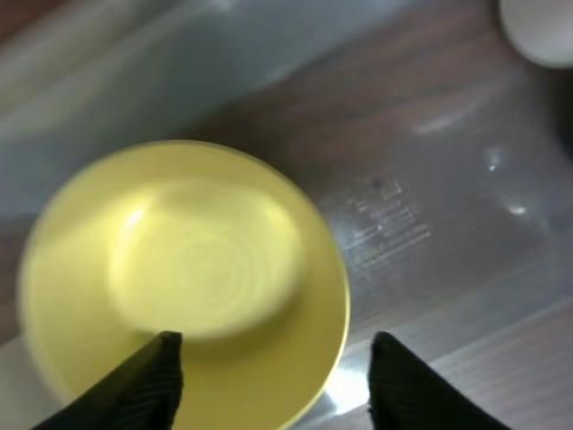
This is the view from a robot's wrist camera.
Query: What distance separates the spot at (572,282) from the camera? A rough figure will do.
Result: About 0.19 m from the camera.
Query: Estimate how far the spot at (134,104) lies from the spot at (438,329) in the physical scene. A rough figure will do.
Result: The distance is about 0.18 m.
Query: Determine the distance from the spot at (553,366) to the spot at (98,66). A rough figure will do.
Result: Just about 0.26 m.
Query: What depth does the camera see the spot at (164,122) at? A rough figure will do.
Result: I'd say 0.18 m.
Query: Tell me how far into the scene the spot at (438,329) sits, measured from the camera. A rough figure will do.
Result: 0.19 m or so.
